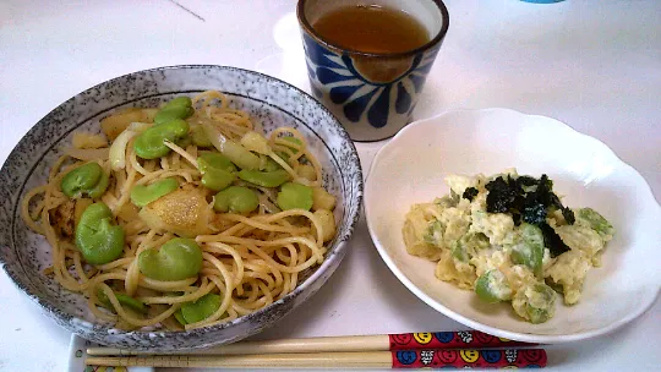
how about the potato chunk near (180, 213), is it farther than 25 cm from the camera
Options: No | Yes
Yes
the green fava bean near (171, 261) further than 80 cm from cam
Options: No | Yes
No
Measure the green fava bean near (171, 261) to pixel (76, 267), straight line.
Options: 3.1 cm | 5.8 cm
5.8 cm
the depth at the potato salad?
Options: 89.9 cm | 40.9 cm | 197.4 cm
40.9 cm
